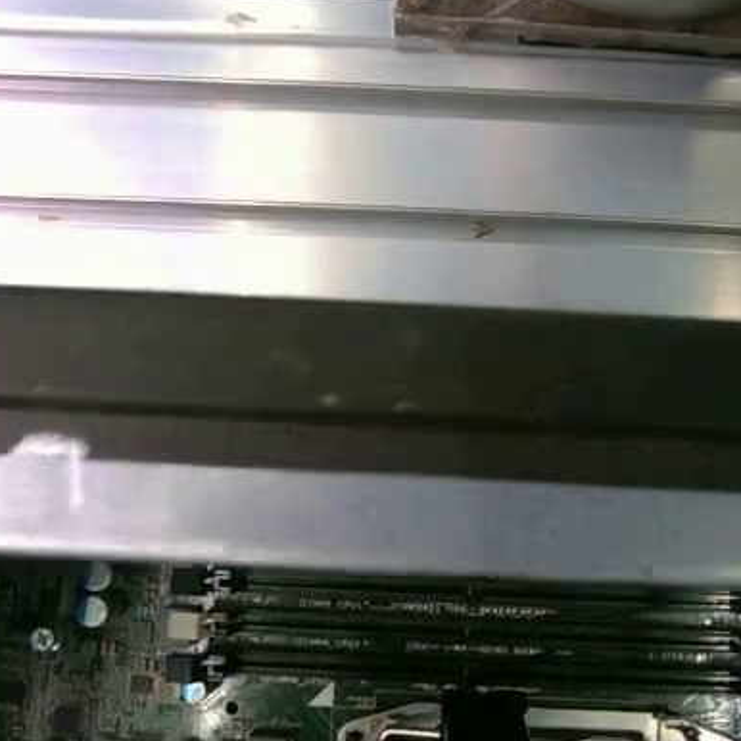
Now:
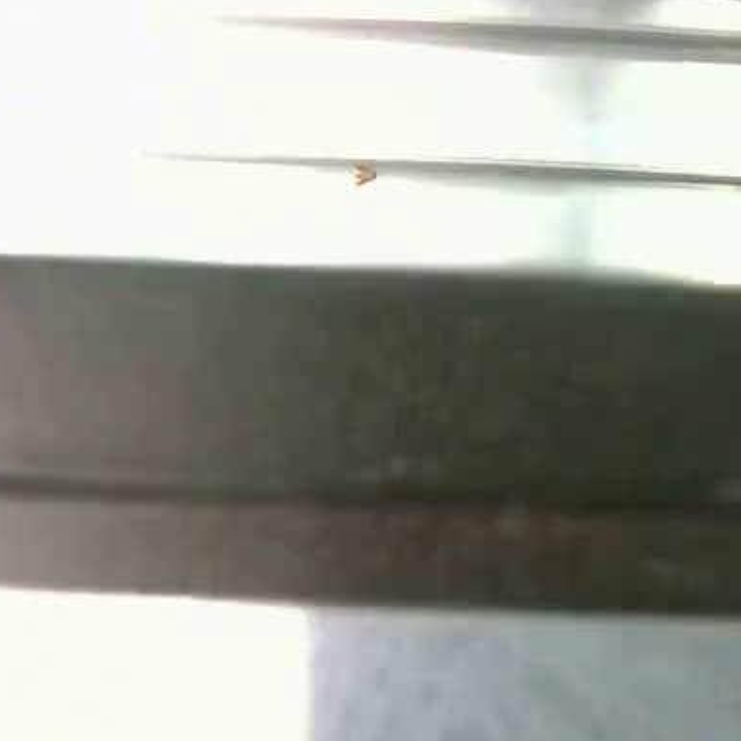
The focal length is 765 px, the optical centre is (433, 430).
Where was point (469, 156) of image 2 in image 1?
[578, 212]
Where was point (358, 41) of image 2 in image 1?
[479, 112]
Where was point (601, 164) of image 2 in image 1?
[694, 220]
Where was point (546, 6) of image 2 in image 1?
[643, 84]
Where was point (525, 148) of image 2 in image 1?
[626, 206]
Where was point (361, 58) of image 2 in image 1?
[483, 127]
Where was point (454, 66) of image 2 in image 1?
[563, 134]
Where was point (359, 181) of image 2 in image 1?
[479, 234]
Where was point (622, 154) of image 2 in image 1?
[712, 211]
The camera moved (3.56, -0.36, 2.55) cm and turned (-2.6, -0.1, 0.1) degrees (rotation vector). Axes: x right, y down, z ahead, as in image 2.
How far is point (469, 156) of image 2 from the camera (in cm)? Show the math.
Match in image 1: (578, 212)
Lens distortion: small
With the camera's turn undone = (578, 212) rotated by (2.6, 0.1, -0.1) degrees = (581, 174)
Shift in x = 581 - 469 = 112 px
Pixels from centre = 581 - 433 = 148 px
Depth = (focal length · move right - pixels from centre · move ahead) / shift = (765 · 3.56 - 148 · 2.55) / 112 = (2723.4 - 377.4) / 112 = 2346 / 112 = 20.9 cm
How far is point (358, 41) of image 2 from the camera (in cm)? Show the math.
Match in image 1: (479, 112)
Lens distortion: small
With the camera's turn undone = (479, 112) rotated by (2.6, 0.1, -0.1) degrees = (481, 70)
Shift in x = 481 - 358 = 123 px
Pixels from centre = 481 - 433 = 48 px
Depth = (focal length · move right - pixels from centre · move ahead) / shift = (765 · 3.56 - 48 · 2.55) / 123 = (2723.4 - 122.4) / 123 = 2601 / 123 = 21.1 cm
